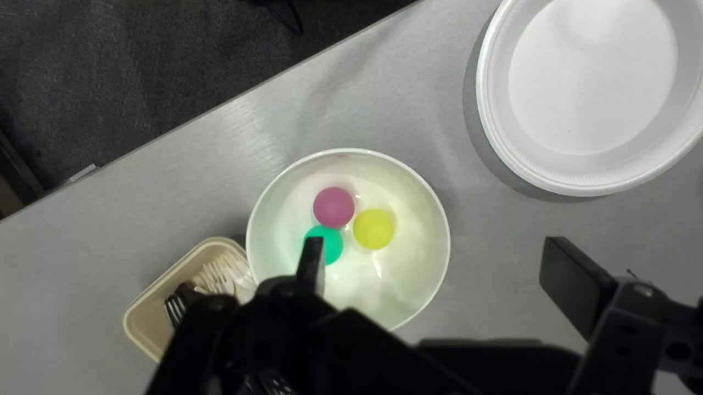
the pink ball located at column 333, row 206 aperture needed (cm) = 3.8
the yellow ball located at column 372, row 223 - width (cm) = 3.8
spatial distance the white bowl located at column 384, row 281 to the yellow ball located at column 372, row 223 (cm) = 7.1
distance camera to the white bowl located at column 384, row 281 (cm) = 41.3
